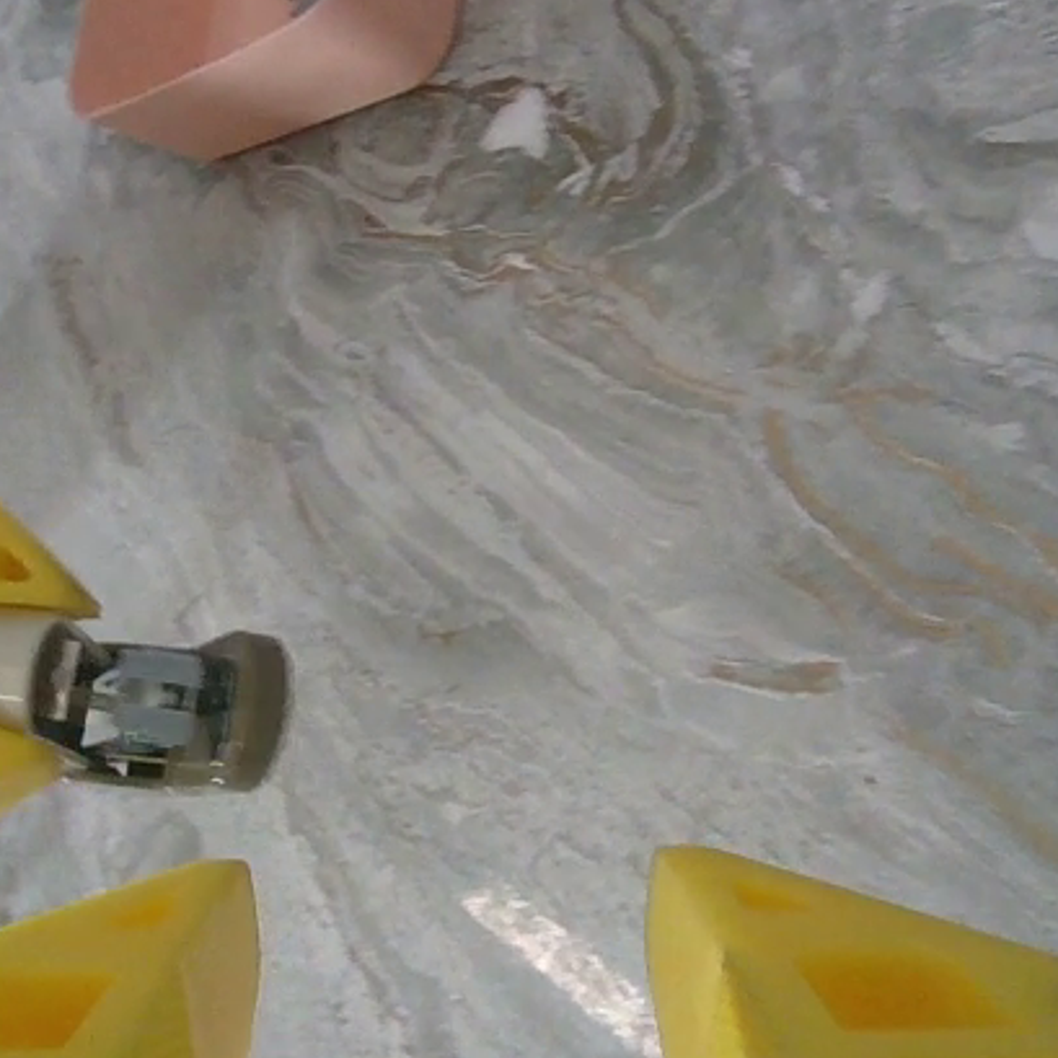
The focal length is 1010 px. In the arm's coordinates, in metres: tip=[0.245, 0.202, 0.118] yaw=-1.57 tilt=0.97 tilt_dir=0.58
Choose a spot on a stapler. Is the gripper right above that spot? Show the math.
Stapler: pixel (156, 704)
Going straight down, the gripper lands at: (836, 873)
Offset right in the picture ≈ -0.074 m
Offset up in the picture ≈ 0.028 m
Picture right, in the arm's axes = (cos(yaw), sin(yaw)) = (cos(-1.57), sin(-1.57)) = (0.001, -1.000)
Picture up, in the arm's axes = (-sin(yaw), cos(yaw)) = (1.000, 0.001)
Move = offset right × picture right + offset up × picture up = -0.074 × (0.001, -1.000) + 0.028 × (1.000, 0.001) = (0.028, 0.074) m
Goal = tip + move = (0.245, 0.202) + (0.028, 0.074) = (0.273, 0.276) m
Length of the move = √(0.028² + 0.074²) = 0.079 m
Lined up (within 0.02 m)? 0.079 ≥ 0.02, so no
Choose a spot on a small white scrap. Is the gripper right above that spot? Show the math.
Small white scrap: pixel (516, 125)
Going straight down, the gripper lands at: (836, 873)
Offset right in the picture ≈ -0.052 m
Offset up in the picture ≈ 0.177 m
Picture right, in the arm's axes = (cos(yaw), sin(yaw)) = (cos(-1.57), sin(-1.57)) = (0.001, -1.000)
Picture up, in the arm's axes = (-sin(yaw), cos(yaw)) = (1.000, 0.001)
Move = offset right × picture right + offset up × picture up = -0.052 × (0.001, -1.000) + 0.177 × (1.000, 0.001) = (0.177, 0.052) m
Goal = tip + move = (0.245, 0.202) + (0.177, 0.052) = (0.422, 0.254) m
Length of the move = √(0.177² + 0.052²) = 0.184 m
Lined up (within 0.02 m)? 0.184 ≥ 0.02, so no
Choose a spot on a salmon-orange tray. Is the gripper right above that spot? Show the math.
Salmon-orange tray: pixel (257, 53)
Going straight down, the gripper lands at: (836, 873)
Offset right in the picture ≈ -0.100 m
Offset up in the picture ≈ 0.198 m
Picture right, in the arm's axes = (cos(yaw), sin(yaw)) = (cos(-1.57), sin(-1.57)) = (0.001, -1.000)
Picture up, in the arm's axes = (-sin(yaw), cos(yaw)) = (1.000, 0.001)
Move = offset right × picture right + offset up × picture up = -0.100 × (0.001, -1.000) + 0.198 × (1.000, 0.001) = (0.198, 0.100) m
Goal = tip + move = (0.245, 0.202) + (0.198, 0.100) = (0.443, 0.302) m
Length of the move = √(0.198² + 0.100²) = 0.222 m
Lined up (within 0.02 m)? 0.222 ≥ 0.02, so no
